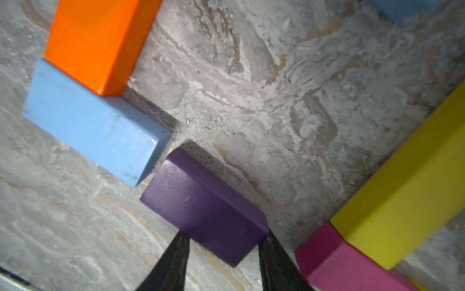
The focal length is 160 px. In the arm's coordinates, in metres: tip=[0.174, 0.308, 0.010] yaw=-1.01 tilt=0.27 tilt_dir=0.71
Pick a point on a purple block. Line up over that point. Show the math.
Purple block: pixel (203, 201)
Spot straight below the gripper: (227, 235)
Error right in the image ≈ -0.011 m
Error up in the image ≈ 0.027 m
Image right, in the arm's axes = (cos(yaw), sin(yaw)) = (cos(-1.01), sin(-1.01)) = (0.532, -0.847)
Image up, in the arm's axes = (-sin(yaw), cos(yaw)) = (0.847, 0.532)
Move = error right × image right + error up × image up = -0.011 × (0.532, -0.847) + 0.027 × (0.847, 0.532) = (0.017, 0.024) m
Target = tip + move = (0.174, 0.308) + (0.017, 0.024) = (0.191, 0.332) m
Length of the move = √(0.017² + 0.024²) = 0.029 m
Lined up already (within 0.02 m)? 0.029 ≥ 0.02, so no
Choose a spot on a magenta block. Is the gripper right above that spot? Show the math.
Magenta block: pixel (334, 262)
Spot straight below the gripper: (227, 235)
Error right in the image ≈ 0.054 m
Error up in the image ≈ -0.001 m
Image right, in the arm's axes = (cos(yaw), sin(yaw)) = (cos(-1.01), sin(-1.01)) = (0.532, -0.847)
Image up, in the arm's axes = (-sin(yaw), cos(yaw)) = (0.847, 0.532)
Move = error right × image right + error up × image up = 0.054 × (0.532, -0.847) + (-0.001) × (0.847, 0.532) = (0.028, -0.046) m
Target = tip + move = (0.174, 0.308) + (0.028, -0.046) = (0.202, 0.262) m
Length of the move = √(0.028² + (-0.046)²) = 0.054 m
Lined up (within 0.02 m)? 0.054 ≥ 0.02, so no
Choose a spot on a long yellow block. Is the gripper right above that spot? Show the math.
Long yellow block: pixel (407, 201)
Spot straight below the gripper: (227, 235)
Error right in the image ≈ 0.079 m
Error up in the image ≈ 0.032 m
Image right, in the arm's axes = (cos(yaw), sin(yaw)) = (cos(-1.01), sin(-1.01)) = (0.532, -0.847)
Image up, in the arm's axes = (-sin(yaw), cos(yaw)) = (0.847, 0.532)
Move = error right × image right + error up × image up = 0.079 × (0.532, -0.847) + 0.032 × (0.847, 0.532) = (0.069, -0.050) m
Target = tip + move = (0.174, 0.308) + (0.069, -0.050) = (0.243, 0.258) m
Length of the move = √(0.069² + (-0.050)²) = 0.085 m
Lined up (within 0.02 m)? 0.085 ≥ 0.02, so no
